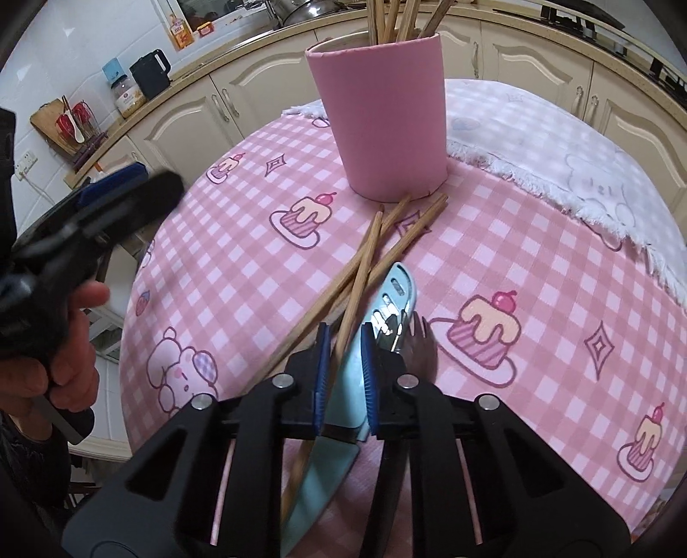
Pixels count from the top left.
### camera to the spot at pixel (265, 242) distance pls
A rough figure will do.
about 19 centimetres

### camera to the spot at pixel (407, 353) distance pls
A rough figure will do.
about 12 centimetres

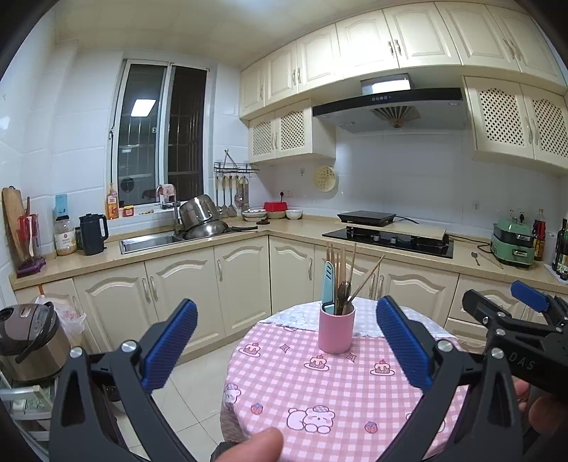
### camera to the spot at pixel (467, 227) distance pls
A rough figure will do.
about 106 centimetres

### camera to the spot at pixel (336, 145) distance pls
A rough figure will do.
about 167 centimetres

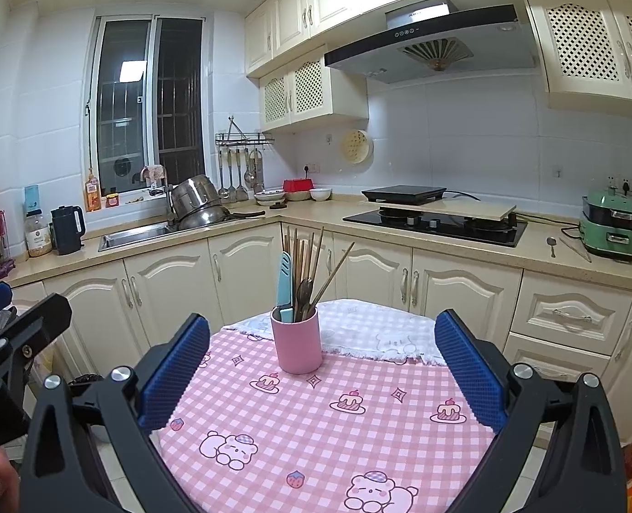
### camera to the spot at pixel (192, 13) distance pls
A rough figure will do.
about 134 centimetres

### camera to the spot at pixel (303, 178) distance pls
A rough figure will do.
about 220 centimetres

